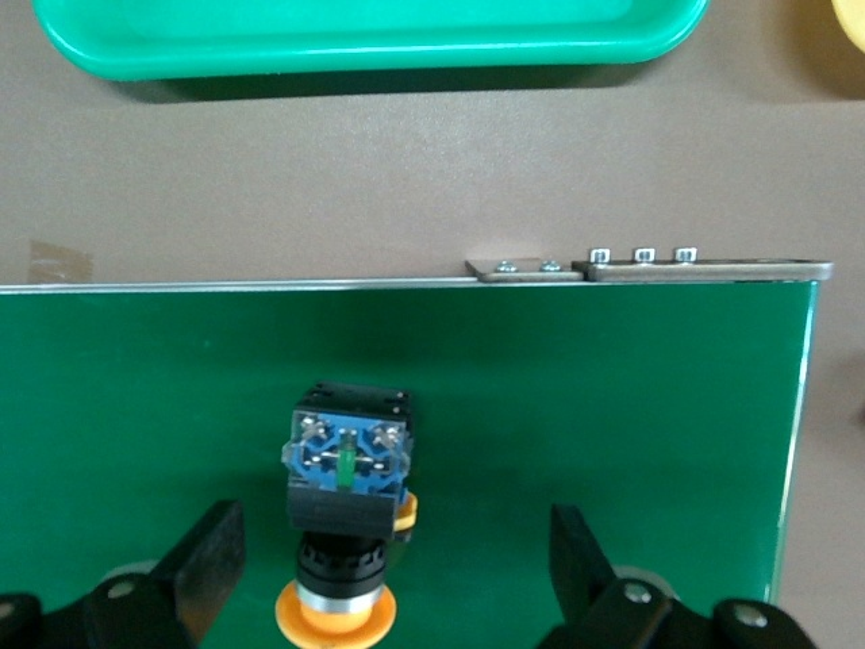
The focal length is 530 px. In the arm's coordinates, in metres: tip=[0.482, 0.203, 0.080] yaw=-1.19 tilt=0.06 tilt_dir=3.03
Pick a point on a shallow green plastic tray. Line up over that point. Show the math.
Shallow green plastic tray: pixel (118, 39)
Going straight down, the gripper lands at: (402, 513)
Gap right in the picture ≈ -0.114 m
Gap up in the picture ≈ 0.166 m
Picture right, in the arm's axes = (cos(yaw), sin(yaw)) = (cos(-1.19), sin(-1.19)) = (0.372, -0.928)
Picture up, in the arm's axes = (-sin(yaw), cos(yaw)) = (0.928, 0.372)
Move = gap right × picture right + gap up × picture up = -0.114 × (0.372, -0.928) + 0.166 × (0.928, 0.372) = (0.112, 0.168) m
New position = tip + move = (0.482, 0.203) + (0.112, 0.168) = (0.594, 0.371) m
Distance to move = √(0.112² + 0.168²) = 0.202 m
Already lined up (within 0.02 m)? 0.202 ≥ 0.02, so no
